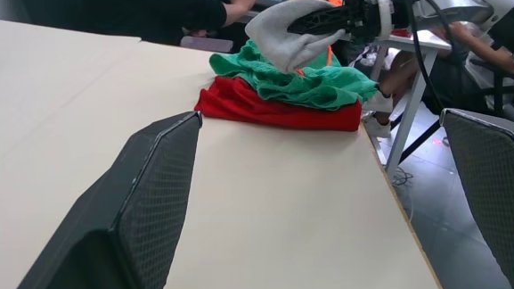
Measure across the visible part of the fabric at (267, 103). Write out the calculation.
Physical size ~ 21.8 cm
Opposite edges: (200, 94), (360, 116)
Size in pixels = sqrt((360 - 200)**2 + (116 - 94)**2) = 162 px
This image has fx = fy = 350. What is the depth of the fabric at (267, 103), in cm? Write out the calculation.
Depth = focal length * physical size / size in pixels = 350 * 21.8 / 162 = 47.1 cm
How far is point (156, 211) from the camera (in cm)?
6.7
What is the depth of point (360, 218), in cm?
32.9
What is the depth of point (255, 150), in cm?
39.6
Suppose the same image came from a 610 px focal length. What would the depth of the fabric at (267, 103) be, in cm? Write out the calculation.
Depth = focal length * physical size / size in pixels = 610 * 21.8 / 162 = 82.1 cm
